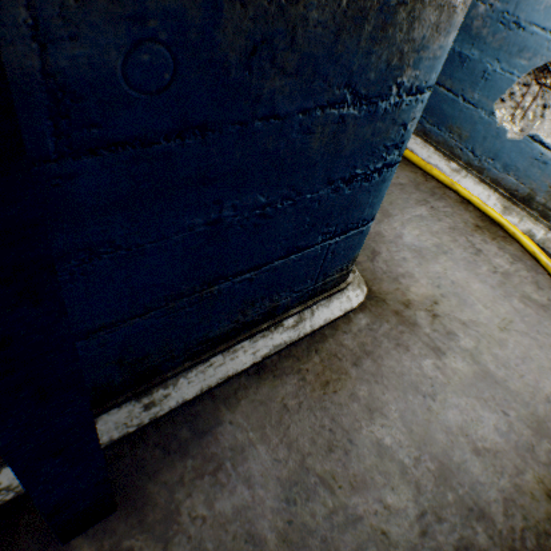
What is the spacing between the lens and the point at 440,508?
5.88 ft

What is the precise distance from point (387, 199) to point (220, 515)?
237cm

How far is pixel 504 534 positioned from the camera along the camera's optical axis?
177 cm

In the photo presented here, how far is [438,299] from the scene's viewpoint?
102 inches

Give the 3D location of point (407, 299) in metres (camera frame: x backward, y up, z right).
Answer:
(-2.53, -0.14, 0.80)

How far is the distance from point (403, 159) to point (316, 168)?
2.52 m

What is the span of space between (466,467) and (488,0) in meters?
3.03

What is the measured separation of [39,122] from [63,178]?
5.4 inches

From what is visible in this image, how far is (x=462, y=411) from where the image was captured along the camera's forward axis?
210 centimetres

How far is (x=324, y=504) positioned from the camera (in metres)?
1.73

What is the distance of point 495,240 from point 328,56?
98.9 inches

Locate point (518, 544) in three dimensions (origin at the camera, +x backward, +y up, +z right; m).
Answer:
(-1.75, -1.07, 0.98)

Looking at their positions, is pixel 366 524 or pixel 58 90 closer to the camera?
pixel 58 90

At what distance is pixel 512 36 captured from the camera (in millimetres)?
2780

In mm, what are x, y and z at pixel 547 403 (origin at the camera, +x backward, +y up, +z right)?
(-2212, -664, 1432)

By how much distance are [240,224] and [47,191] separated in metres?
0.60

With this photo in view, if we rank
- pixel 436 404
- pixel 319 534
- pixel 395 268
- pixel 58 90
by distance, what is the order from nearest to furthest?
pixel 58 90, pixel 319 534, pixel 436 404, pixel 395 268

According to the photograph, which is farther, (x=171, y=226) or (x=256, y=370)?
(x=256, y=370)

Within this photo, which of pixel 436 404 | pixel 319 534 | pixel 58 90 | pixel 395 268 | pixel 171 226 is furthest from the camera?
pixel 395 268

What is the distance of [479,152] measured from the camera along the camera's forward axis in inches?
130

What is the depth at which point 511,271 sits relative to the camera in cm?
288

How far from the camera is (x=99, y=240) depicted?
110 centimetres

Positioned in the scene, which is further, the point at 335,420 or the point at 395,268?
the point at 395,268
